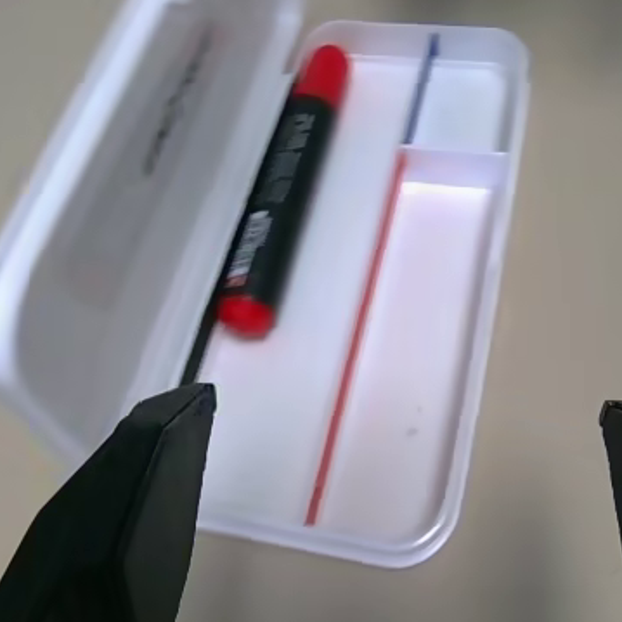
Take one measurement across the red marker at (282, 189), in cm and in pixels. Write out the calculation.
True span ~ 1.8 cm
Edges: (255, 181), (309, 197)
Apparent span = sqrt((309 - 255)**2 + (197 - 181)**2) = 56 px
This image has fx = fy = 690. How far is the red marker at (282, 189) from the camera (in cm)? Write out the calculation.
Distance = focal length * true span / apparent span = 690 * 1.8 / 56 = 22.2 cm
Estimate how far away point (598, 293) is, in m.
0.214
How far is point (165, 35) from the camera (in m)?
0.154
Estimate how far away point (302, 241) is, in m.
0.232
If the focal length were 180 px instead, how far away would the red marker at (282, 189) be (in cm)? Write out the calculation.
Distance = focal length * true span / apparent span = 180 * 1.8 / 56 = 5.8 cm
